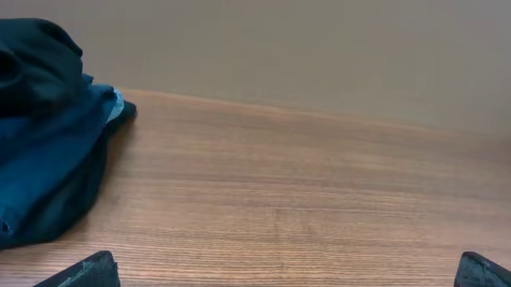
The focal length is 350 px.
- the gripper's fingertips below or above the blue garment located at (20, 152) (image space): below
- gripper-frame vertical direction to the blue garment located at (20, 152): down
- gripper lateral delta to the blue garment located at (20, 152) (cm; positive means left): 23
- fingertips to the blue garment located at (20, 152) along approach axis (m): 0.19
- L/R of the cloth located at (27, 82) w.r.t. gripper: left
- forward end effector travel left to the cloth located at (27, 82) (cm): 21
